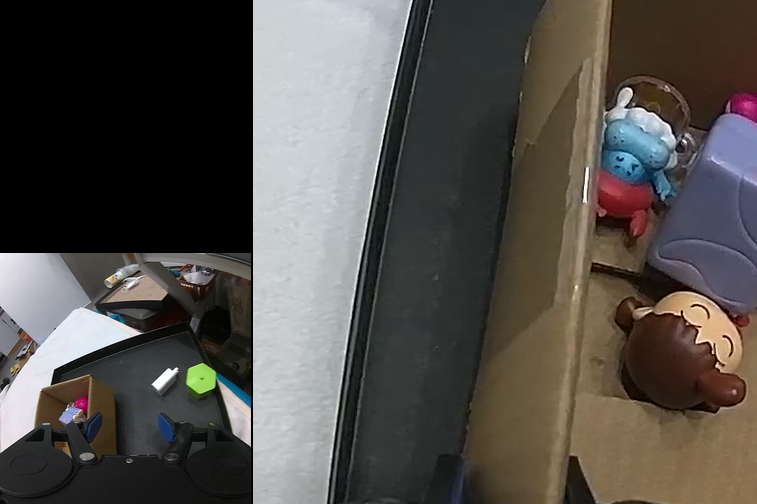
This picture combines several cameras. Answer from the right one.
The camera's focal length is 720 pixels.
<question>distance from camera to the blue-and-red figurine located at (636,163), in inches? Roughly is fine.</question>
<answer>about 8 inches</answer>
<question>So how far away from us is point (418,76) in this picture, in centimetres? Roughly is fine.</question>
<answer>about 25 centimetres</answer>
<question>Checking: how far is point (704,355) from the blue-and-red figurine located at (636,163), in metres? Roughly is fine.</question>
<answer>about 0.06 metres</answer>
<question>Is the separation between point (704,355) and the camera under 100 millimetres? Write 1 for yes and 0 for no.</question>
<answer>0</answer>
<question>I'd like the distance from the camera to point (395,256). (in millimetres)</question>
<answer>about 219 millimetres</answer>
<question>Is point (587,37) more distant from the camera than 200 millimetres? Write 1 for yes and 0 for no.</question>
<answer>0</answer>
